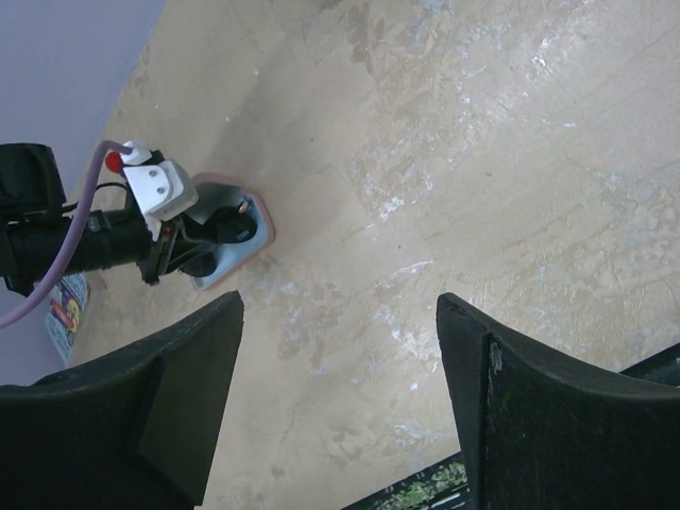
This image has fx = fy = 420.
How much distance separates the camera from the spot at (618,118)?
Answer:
About 30.5 centimetres.
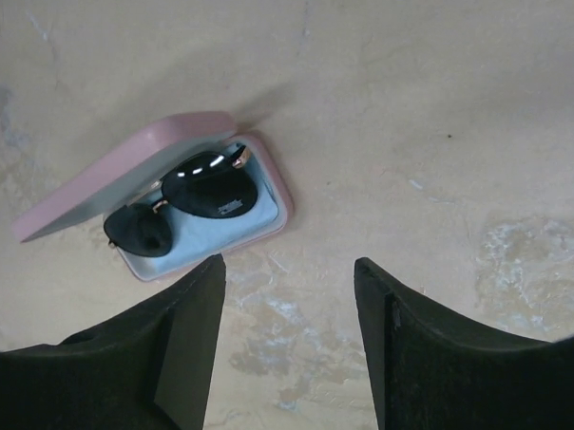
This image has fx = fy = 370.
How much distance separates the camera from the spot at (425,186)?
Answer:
About 21.9 centimetres.
